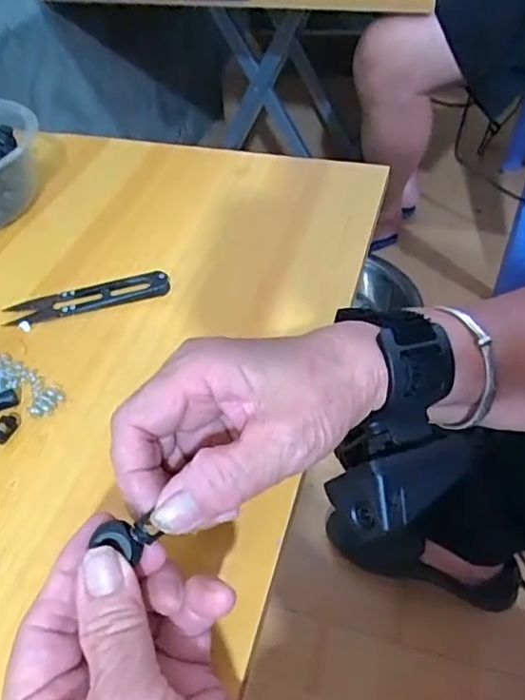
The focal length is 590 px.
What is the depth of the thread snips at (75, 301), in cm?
36.3
